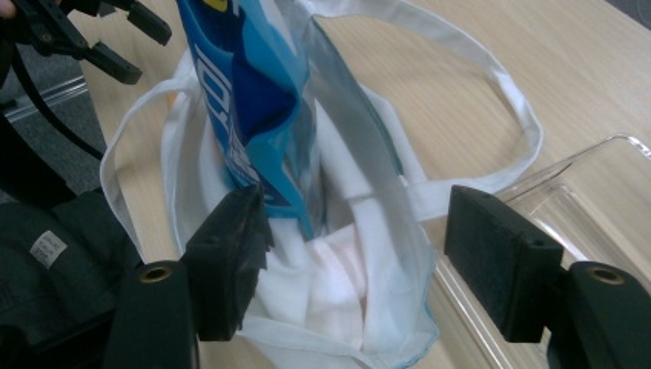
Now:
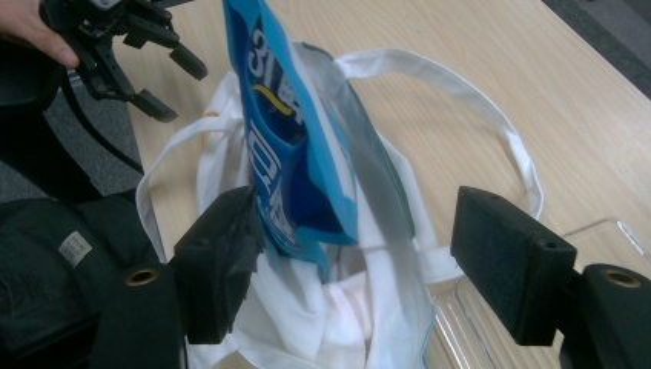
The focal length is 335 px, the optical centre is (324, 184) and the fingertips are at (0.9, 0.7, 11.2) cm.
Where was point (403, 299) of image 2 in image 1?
[398, 249]
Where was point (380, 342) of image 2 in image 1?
[376, 298]
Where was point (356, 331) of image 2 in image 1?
[349, 288]
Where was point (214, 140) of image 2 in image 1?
[178, 105]
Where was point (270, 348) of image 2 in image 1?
[253, 315]
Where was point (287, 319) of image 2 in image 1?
[267, 279]
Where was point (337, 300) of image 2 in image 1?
[323, 256]
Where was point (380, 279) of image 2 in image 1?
[370, 229]
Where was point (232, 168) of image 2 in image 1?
[197, 133]
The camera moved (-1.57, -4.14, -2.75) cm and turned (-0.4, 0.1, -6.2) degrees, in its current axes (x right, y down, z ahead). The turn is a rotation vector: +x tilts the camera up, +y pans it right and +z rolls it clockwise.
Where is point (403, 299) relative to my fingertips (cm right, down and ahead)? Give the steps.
Match in image 1: (398, 249)
Lens distortion: small
With the camera's turn undone = (398, 249) rotated by (0.4, -0.1, 6.2) degrees = (390, 254)
Shift in y = 254 − 299 = -45 px
Pixels from centre = 254 − 184 = 70 px
Depth = (focal length × move down − pixels from centre × move ahead) ÷ shift = (335 × (-4.14) − 70 × (-2.75)) ÷ (-45) = (-1386.9 − (-192.5)) ÷ (-45) = -1194.4 ÷ (-45) = 26.5 cm
Right of the camera = (x − centre x) × depth ÷ focal length = (403 − 324) × 26.5 ÷ 335 = 6.2 cm
Down from the camera = (y − centre y) × depth ÷ focal length = (299 − 184) × 26.5 ÷ 335 = 9.1 cm
Offset = (right, down, depth) − fingertips = (6.2, 9.1, 26.5) − (0.9, 0.7, 11.2) = (5.3, 8.4, 15.3) cm
Between the fingers? no
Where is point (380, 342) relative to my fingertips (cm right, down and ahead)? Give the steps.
Match in image 1: (376, 298)
Lens distortion: small
With the camera's turn undone = (376, 298) rotated by (0.4, -0.1, 6.2) degrees = (363, 300)
Shift in y = 300 − 342 = -42 px
Pixels from centre = 300 − 184 = 116 px
Depth = (focal length × move down − pixels from centre × move ahead) ÷ shift = (335 × (-4.14) − 116 × (-2.75)) ÷ (-42) = (-1386.9 − (-319)) ÷ (-42) = -1067.9 ÷ (-42) = 25.4 cm
Right of the camera = (x − centre x) × depth ÷ focal length = (380 − 324) × 25.4 ÷ 335 = 4.2 cm
Down from the camera = (y − centre y) × depth ÷ focal length = (342 − 184) × 25.4 ÷ 335 = 12.0 cm
Offset = (right, down, depth) − fingertips = (4.2, 12.0, 25.4) − (0.9, 0.7, 11.2) = (3.3, 11.3, 14.2) cm
Between the fingers? no
